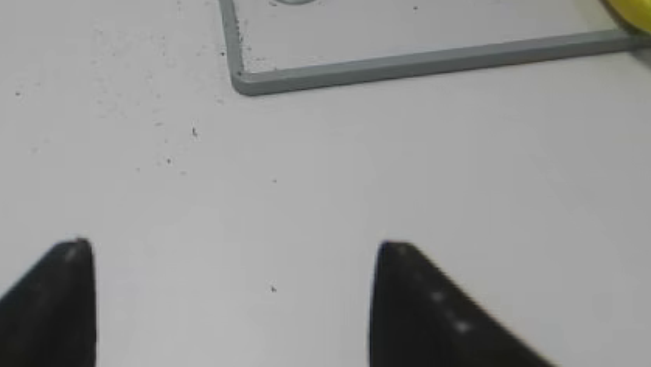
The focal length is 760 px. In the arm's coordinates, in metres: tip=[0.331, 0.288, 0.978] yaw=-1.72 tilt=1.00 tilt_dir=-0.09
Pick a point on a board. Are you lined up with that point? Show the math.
Board: at (339, 25)
Spot straight below the gripper: below the picture
Error right in the picture ≈ 0.048 m
Error up in the picture ≈ 0.249 m
Picture right, in the arm's axes = (cos(yaw), sin(yaw)) = (cos(-1.72), sin(-1.72)) = (-0.149, -0.989)
Picture up, in the arm's axes = (-sin(yaw), cos(yaw)) = (0.989, -0.149)
Move = error right × picture right + error up × picture up = 0.048 × (-0.149, -0.989) + 0.249 × (0.989, -0.149) = (0.239, -0.085) m
Goal = tip + move = (0.331, 0.288) + (0.239, -0.085) = (0.570, 0.203) m
Length of the move = √(0.239² + (-0.085)²) = 0.254 m
Lined up (within 0.02 m)? 0.254 ≥ 0.02, so no
